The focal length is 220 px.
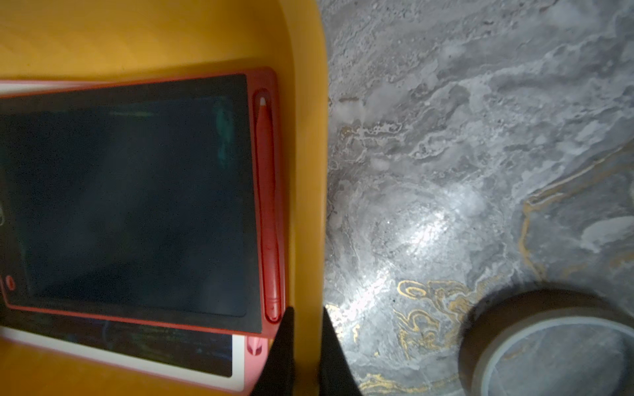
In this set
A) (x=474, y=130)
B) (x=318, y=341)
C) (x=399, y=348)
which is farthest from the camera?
(x=399, y=348)

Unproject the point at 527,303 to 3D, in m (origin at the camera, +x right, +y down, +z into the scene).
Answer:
(0.115, 0.053, 0.117)

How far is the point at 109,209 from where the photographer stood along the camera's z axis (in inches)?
5.17

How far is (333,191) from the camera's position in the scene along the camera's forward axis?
13.1 cm

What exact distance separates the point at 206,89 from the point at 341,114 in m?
0.07

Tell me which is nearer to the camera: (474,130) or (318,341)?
(318,341)

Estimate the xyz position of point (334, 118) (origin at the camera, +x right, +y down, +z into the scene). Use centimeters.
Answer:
(1.5, -4.0, 12.5)

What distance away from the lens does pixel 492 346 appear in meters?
0.11

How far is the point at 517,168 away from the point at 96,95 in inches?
9.02

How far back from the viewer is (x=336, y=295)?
14.0 cm

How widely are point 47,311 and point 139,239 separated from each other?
0.326 feet

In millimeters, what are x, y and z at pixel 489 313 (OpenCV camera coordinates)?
(102, 62, 124)

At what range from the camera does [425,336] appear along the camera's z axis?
0.13m

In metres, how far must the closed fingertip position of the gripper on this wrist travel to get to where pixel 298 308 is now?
0.04

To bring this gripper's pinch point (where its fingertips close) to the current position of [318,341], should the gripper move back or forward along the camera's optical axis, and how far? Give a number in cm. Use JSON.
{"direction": "back", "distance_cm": 3.5}

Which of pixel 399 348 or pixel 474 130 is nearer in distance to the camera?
pixel 474 130

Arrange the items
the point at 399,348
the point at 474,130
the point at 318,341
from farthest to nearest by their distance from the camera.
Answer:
the point at 399,348, the point at 474,130, the point at 318,341

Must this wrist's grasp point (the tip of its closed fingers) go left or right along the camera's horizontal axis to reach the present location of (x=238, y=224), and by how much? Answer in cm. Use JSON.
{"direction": "left", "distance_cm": 3.9}

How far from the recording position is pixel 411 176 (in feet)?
0.40

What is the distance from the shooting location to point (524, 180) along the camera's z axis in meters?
0.12

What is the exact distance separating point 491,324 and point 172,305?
18.3 centimetres

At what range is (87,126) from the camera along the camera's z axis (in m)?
0.13

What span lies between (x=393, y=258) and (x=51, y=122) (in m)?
0.21

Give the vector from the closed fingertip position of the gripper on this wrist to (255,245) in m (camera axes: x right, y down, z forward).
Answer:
(-0.030, -0.025, 0.026)

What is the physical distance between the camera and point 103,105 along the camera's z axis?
123 millimetres

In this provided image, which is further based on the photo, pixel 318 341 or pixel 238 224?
pixel 238 224

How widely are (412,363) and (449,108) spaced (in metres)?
0.14
